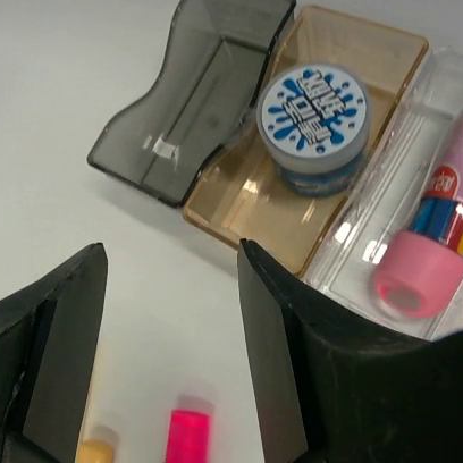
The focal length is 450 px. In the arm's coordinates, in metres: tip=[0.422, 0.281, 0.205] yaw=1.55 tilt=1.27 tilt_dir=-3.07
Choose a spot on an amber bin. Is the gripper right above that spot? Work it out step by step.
Amber bin: at (238, 201)
Where the gripper would land: (258, 314)
Gap right in the image ≈ -0.009 m
Gap up in the image ≈ 0.082 m
Image right, in the arm's axes = (cos(yaw), sin(yaw)) = (cos(1.55), sin(1.55)) = (0.021, 1.000)
Image up, in the arm's axes = (-sin(yaw), cos(yaw)) = (-1.000, 0.021)
Move = gap right × image right + gap up × image up = -0.009 × (0.021, 1.000) + 0.082 × (-1.000, 0.021) = (-0.082, -0.007) m
Target = tip + move = (0.422, 0.281) + (-0.082, -0.007) = (0.340, 0.274) m
Distance to move = √((-0.082)² + (-0.007)²) = 0.082 m
Lined up (within 0.02 m)? 0.082 ≥ 0.02, so no
